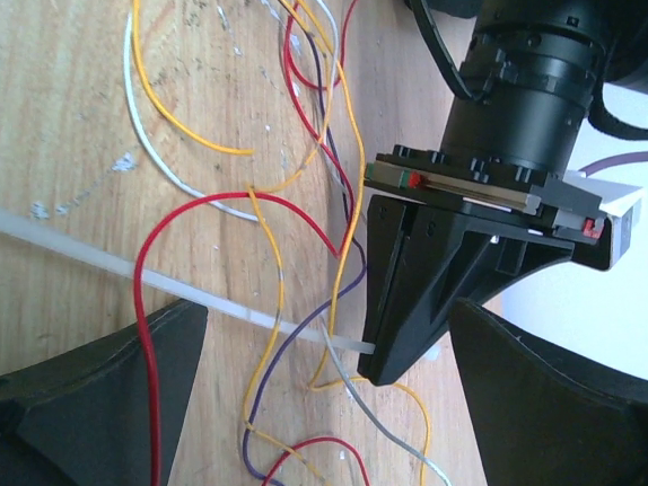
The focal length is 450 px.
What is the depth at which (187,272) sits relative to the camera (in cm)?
15.6

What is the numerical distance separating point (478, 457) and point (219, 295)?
407 millimetres

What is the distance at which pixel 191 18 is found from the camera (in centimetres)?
16.5

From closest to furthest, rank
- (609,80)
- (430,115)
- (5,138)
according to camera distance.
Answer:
(5,138) < (609,80) < (430,115)

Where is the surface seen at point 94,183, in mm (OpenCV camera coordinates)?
(-66, -17, 129)

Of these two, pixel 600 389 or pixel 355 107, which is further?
pixel 355 107

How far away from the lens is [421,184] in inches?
7.37

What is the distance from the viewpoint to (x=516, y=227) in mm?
182

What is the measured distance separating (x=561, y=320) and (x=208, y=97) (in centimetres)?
60.6

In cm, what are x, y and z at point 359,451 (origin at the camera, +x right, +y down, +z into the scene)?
(2.0, 11.9, 24.8)

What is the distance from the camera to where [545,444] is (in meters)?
0.08

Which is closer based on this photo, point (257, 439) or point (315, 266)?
point (257, 439)

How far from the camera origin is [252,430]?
17.7 cm

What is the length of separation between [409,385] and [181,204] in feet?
0.75

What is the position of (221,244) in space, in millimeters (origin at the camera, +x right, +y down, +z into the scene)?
(-39, 1, 170)

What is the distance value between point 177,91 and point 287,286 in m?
0.09

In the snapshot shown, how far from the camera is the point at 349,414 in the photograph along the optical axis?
0.791 feet

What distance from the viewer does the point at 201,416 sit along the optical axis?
6.13 inches

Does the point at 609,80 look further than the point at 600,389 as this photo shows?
Yes

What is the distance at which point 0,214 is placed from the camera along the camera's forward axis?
0.11m

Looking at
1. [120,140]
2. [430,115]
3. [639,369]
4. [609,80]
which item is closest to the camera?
[120,140]

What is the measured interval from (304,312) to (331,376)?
42mm

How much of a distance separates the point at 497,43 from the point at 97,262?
6.73 inches
